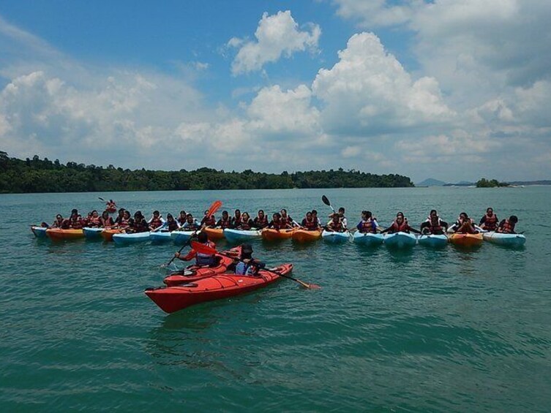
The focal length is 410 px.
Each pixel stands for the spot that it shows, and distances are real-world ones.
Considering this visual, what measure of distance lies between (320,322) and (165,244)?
41.2ft

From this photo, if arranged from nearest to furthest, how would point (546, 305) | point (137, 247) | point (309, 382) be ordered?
point (309, 382) < point (546, 305) < point (137, 247)

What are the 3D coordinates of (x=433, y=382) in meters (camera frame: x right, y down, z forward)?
(2.56, 2.87, 6.68)

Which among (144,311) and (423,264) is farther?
(423,264)

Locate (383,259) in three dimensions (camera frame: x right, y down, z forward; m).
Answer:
(4.35, 2.12, 16.49)

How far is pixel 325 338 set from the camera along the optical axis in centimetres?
842

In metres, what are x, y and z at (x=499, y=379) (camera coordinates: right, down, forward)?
(3.72, 2.88, 6.88)

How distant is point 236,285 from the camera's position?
35.2 ft

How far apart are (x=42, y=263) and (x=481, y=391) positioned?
51.2 feet

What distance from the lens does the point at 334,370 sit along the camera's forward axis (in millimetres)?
7062

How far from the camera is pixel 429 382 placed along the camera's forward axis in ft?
21.9

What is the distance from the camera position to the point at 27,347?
795 centimetres

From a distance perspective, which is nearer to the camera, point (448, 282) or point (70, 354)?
point (70, 354)

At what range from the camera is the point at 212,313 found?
31.8 feet

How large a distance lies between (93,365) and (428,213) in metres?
36.9

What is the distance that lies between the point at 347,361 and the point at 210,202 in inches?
2393

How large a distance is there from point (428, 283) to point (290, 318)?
5.40 m

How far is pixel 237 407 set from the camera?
6031mm

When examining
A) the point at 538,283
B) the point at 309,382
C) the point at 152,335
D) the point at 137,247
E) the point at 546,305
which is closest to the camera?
the point at 309,382

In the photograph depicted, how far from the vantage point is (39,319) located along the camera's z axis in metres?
9.48

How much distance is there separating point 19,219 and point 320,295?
111ft

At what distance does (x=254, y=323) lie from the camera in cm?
918
